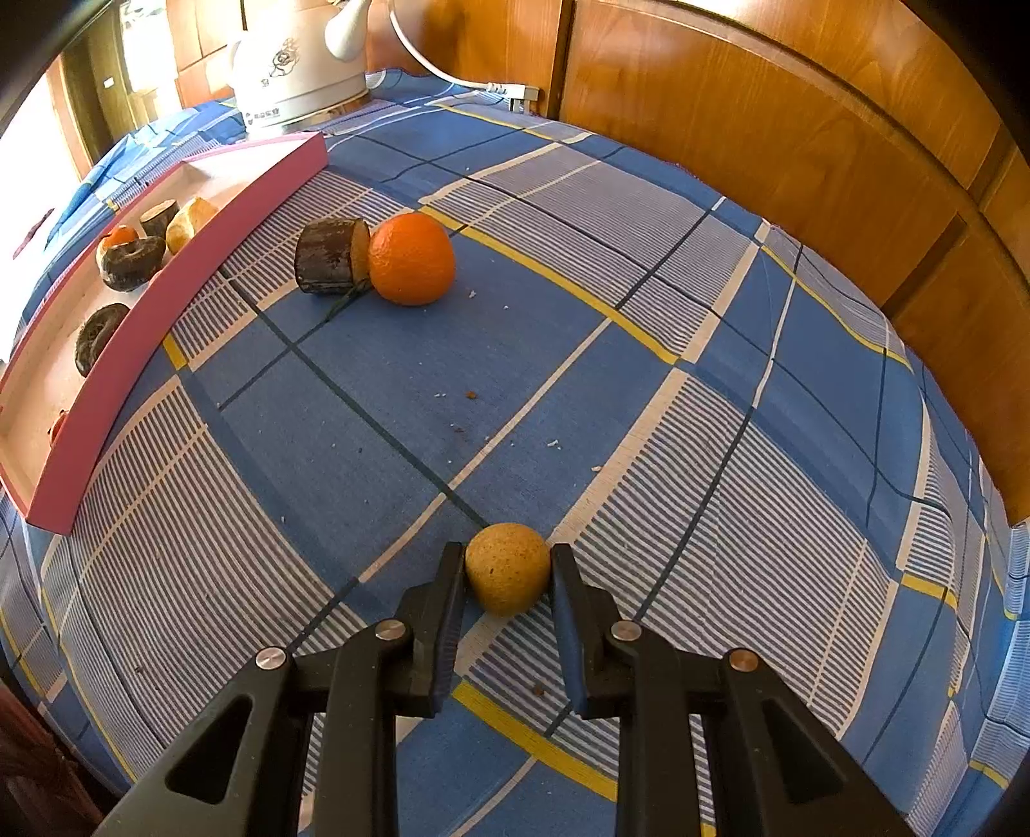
Not the length, the width: how wide is the small round tan speckled fruit at pixel column 506, row 559 (mm)? Reply in plain English.
Answer: I'd estimate 24 mm.
How far apart, point to point, are the orange at pixel column 409, row 251 and the small round tan speckled fruit at pixel column 506, row 559 (mm)? Reply in plain English.
Answer: Looks like 120 mm.
